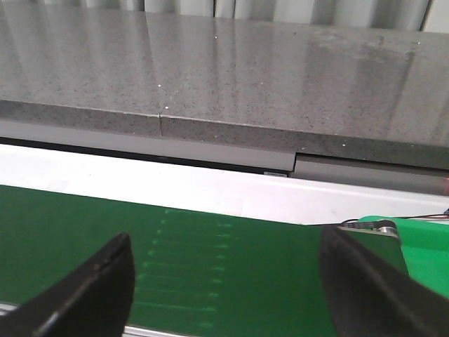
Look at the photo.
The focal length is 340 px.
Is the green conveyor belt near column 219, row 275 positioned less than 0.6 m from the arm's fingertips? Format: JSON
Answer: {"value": true}
